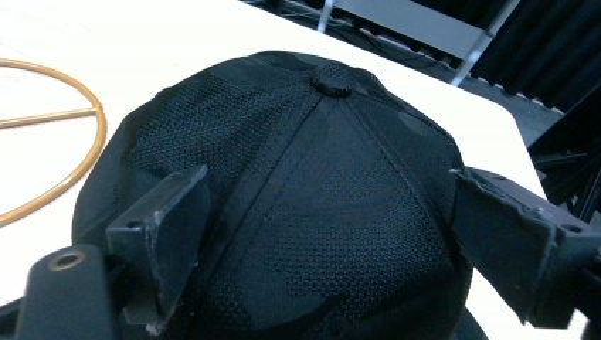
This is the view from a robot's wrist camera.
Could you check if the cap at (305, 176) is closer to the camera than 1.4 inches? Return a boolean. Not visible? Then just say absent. false
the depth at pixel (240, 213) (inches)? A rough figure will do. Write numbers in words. three inches
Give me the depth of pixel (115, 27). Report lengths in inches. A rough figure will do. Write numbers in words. twelve inches
